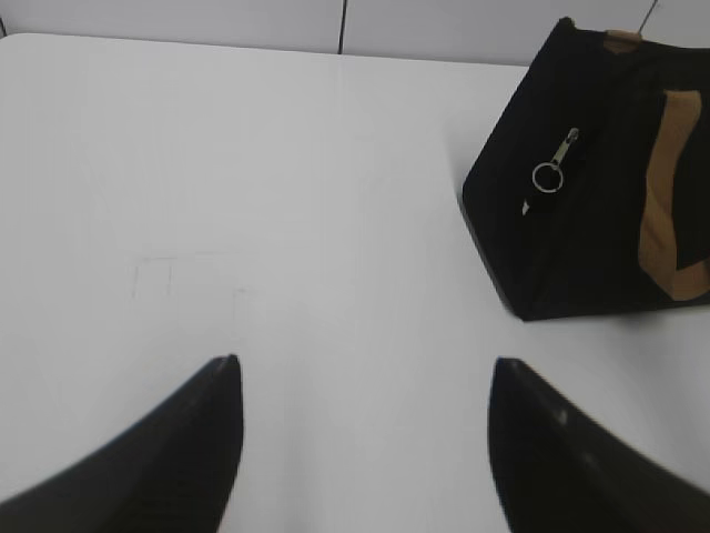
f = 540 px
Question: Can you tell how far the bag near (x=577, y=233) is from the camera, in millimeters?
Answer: about 354 mm

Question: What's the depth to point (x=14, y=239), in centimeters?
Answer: about 41.2 cm

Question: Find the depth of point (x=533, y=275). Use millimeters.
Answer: about 386 mm

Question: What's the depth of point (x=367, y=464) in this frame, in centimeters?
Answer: about 32.6 cm

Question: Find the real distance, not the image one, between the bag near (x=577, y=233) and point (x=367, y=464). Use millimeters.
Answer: about 196 mm

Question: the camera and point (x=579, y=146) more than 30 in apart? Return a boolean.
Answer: false

